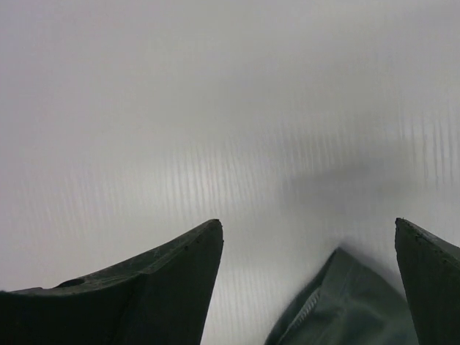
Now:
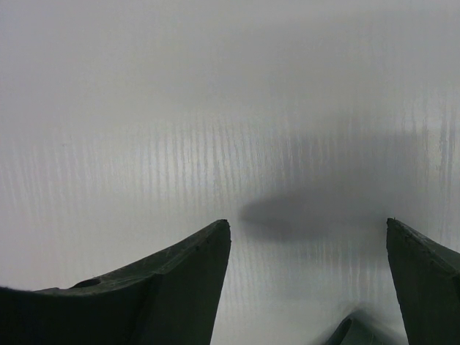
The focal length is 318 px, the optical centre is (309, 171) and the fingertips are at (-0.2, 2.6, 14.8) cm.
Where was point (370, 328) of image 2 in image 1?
[352, 254]
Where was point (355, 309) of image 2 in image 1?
[340, 243]
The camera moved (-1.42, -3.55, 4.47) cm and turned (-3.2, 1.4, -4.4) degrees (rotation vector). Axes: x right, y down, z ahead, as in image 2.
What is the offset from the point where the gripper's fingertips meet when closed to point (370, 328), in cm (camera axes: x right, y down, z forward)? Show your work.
In image 1: (352, 254)
Lens distortion: small
With the camera's turn undone = (352, 254) rotated by (3.2, -1.4, 4.4) degrees = (338, 238)
Parallax in y = 238 - 328 = -90 px
Pixels from centre = 238 - 171 = 67 px
Depth = (focal length * move down - pixels from centre * move ahead) / parallax = (318 * (-3.55) - 67 * 4.47) / (-90) = (-1128.9 - 299.49) / (-90) = -1428.39 / (-90) = 15.9 cm
Right of the camera = (x - centre x) * depth / focal length = (370 - 309) * 15.9 / 318 = 3.0 cm
Down from the camera = (y - centre y) * depth / focal length = (328 - 171) * 15.9 / 318 = 7.9 cm
Offset = (right, down, depth) - fingertips = (3.0, 7.9, 15.9) - (-0.2, 2.6, 14.8) = (3.2, 5.3, 1.1) cm
Between the fingers? no
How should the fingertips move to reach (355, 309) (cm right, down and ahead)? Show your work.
In image 1: (340, 243)
Lens distortion: small
With the camera's turn undone = (340, 243) rotated by (3.2, -1.4, 4.4) degrees = (327, 226)
Parallax in y = 226 - 309 = -83 px
Pixels from centre = 226 - 171 = 55 px
Depth = (focal length * move down - pixels from centre * move ahead) / parallax = (318 * (-3.55) - 55 * 4.47) / (-83) = (-1128.9 - 245.85) / (-83) = -1374.75 / (-83) = 16.6 cm
Right of the camera = (x - centre x) * depth / focal length = (355 - 309) * 16.6 / 318 = 2.4 cm
Down from the camera = (y - centre y) * depth / focal length = (309 - 171) * 16.6 / 318 = 7.2 cm
Offset = (right, down, depth) - fingertips = (2.4, 7.2, 16.6) - (-0.2, 2.6, 14.8) = (2.6, 4.6, 1.8) cm
Between the fingers? no
